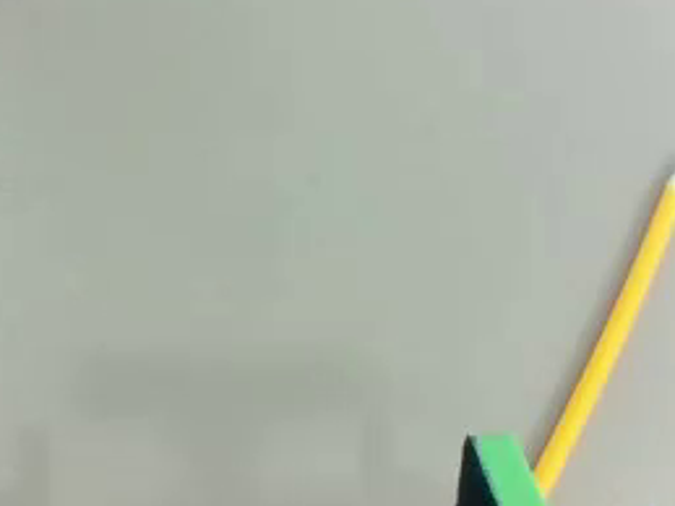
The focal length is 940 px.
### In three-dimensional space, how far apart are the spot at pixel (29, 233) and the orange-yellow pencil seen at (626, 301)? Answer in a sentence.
The distance of the spot at pixel (29, 233) from the orange-yellow pencil seen at (626, 301) is about 18.8 centimetres.

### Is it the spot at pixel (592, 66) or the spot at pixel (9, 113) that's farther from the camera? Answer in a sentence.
Between the spot at pixel (592, 66) and the spot at pixel (9, 113), the object deeper in the scene is the spot at pixel (592, 66).

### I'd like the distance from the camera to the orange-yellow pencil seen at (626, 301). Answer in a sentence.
Relative to the camera, the orange-yellow pencil seen at (626, 301) sits at a depth of 30.3 centimetres.

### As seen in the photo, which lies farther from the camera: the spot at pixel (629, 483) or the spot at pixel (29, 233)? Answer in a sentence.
Comparing the spot at pixel (629, 483) with the spot at pixel (29, 233), the object at greater depth is the spot at pixel (629, 483).

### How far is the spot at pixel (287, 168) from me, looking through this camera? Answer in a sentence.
The distance between the lens and the spot at pixel (287, 168) is 27.7 centimetres.

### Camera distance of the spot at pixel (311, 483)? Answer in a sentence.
Looking through the camera, the spot at pixel (311, 483) is about 27.1 centimetres away.

